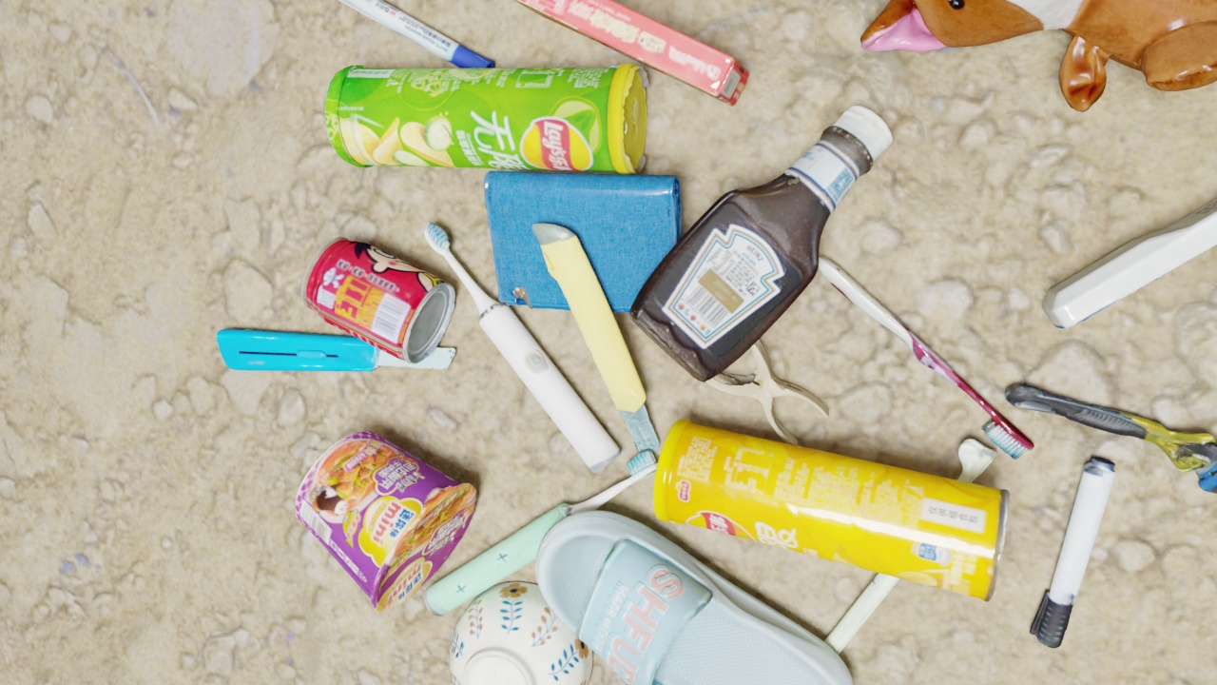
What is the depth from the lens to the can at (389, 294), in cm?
64.4
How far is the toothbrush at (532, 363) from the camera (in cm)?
64.2
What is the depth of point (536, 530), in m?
0.65
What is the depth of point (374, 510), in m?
0.60
